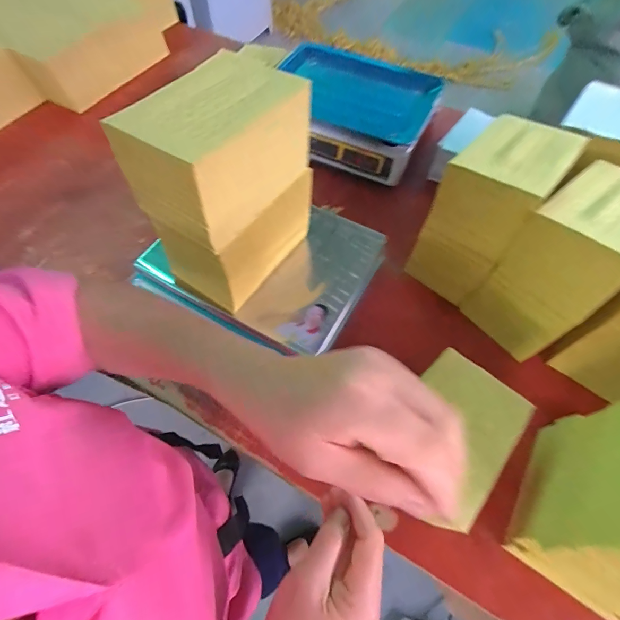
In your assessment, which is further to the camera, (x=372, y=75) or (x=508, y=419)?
(x=372, y=75)

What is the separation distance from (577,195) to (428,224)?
175 millimetres

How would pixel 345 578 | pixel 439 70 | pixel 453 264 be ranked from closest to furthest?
pixel 345 578 → pixel 453 264 → pixel 439 70

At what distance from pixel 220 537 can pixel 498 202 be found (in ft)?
1.708

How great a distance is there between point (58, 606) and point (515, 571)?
452 mm

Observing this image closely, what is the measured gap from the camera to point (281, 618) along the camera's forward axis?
24.7cm

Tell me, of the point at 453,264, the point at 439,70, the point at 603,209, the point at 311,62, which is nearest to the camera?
the point at 603,209

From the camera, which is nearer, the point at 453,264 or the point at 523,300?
the point at 523,300

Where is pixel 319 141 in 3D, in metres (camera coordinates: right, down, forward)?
(0.018, -0.322, 0.644)

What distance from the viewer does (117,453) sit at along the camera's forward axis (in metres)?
0.248

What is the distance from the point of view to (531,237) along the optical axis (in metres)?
0.414

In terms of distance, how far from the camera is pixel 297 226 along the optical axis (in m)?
0.451

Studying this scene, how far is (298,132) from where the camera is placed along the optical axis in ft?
1.166

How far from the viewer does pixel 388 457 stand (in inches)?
6.05

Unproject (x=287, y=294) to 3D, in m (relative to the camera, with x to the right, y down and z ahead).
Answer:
(-0.030, -0.021, 0.457)

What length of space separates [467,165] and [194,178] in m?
0.333

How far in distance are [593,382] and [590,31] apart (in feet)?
6.568

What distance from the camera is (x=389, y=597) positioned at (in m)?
1.036

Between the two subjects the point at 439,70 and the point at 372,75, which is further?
the point at 439,70

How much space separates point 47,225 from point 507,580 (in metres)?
0.905

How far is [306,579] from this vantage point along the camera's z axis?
0.826ft

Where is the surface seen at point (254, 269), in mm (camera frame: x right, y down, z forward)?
(-69, -51, 421)

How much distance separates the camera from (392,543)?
0.408 m
